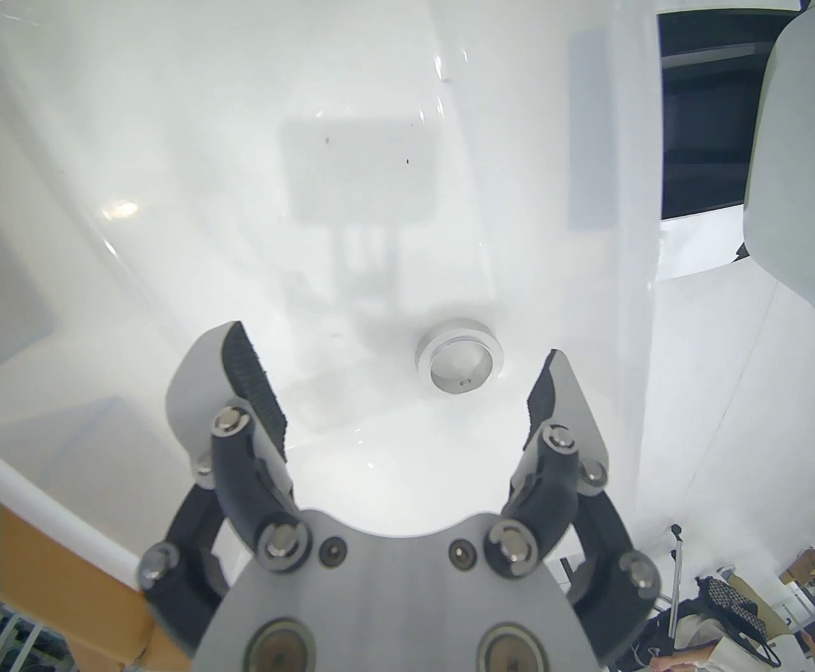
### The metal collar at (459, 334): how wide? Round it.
It measures about 5 cm.

